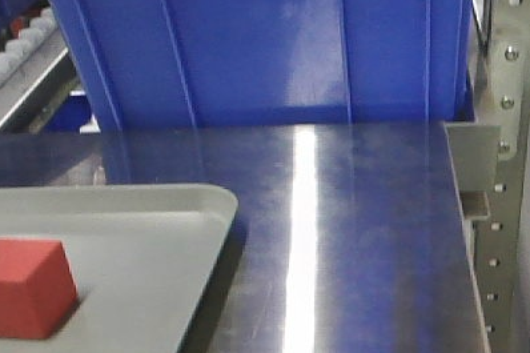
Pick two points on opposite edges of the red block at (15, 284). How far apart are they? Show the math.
Real size ≈ 4.8 cm
Opposite edges: (15, 239), (15, 337)
Size in the image = 337 - 239 = 98 px
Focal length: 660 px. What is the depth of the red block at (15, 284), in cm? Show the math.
Depth = focal length × real size / size in the image = 660 × 4.8 / 98 = 32.3 cm
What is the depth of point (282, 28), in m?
0.516
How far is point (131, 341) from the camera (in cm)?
33.0
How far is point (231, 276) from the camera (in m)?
0.370
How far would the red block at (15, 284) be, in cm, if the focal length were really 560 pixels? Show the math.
Depth = focal length × real size / size in the image = 560 × 4.8 / 98 = 27.4 cm
